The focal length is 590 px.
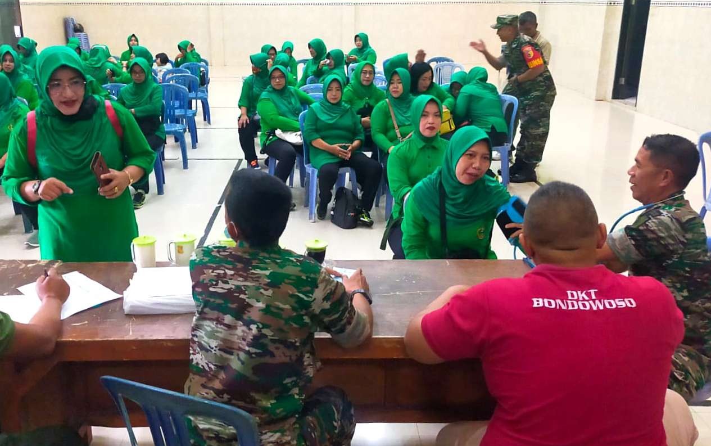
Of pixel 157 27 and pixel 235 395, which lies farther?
pixel 157 27

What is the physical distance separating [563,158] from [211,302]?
235 inches

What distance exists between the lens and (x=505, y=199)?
2550 mm

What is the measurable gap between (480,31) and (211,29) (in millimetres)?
6688

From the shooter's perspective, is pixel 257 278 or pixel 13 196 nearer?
pixel 257 278

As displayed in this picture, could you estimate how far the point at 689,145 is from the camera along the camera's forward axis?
194 centimetres

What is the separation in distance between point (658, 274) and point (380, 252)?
234 cm

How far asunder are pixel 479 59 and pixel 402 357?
46.7 ft

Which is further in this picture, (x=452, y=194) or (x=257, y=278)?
(x=452, y=194)

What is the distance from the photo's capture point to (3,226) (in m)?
4.46

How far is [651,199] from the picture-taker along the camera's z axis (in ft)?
6.50

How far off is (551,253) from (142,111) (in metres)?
4.83

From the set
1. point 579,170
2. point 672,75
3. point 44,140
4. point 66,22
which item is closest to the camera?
point 44,140

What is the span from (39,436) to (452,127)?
13.2 ft

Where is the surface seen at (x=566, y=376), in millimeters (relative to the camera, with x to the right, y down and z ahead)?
(436, 317, 1243)

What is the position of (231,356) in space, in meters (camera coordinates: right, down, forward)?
(-0.28, 0.30, 1.34)

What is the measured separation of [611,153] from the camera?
675 centimetres

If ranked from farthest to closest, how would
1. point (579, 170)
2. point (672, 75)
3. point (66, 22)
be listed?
point (66, 22)
point (672, 75)
point (579, 170)

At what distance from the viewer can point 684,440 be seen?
1581 millimetres

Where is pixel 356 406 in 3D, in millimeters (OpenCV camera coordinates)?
(1, 632, 2055)

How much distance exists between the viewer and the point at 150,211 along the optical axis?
486 centimetres

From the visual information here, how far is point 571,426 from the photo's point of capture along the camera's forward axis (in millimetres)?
1272

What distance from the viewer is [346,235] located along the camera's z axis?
4411mm
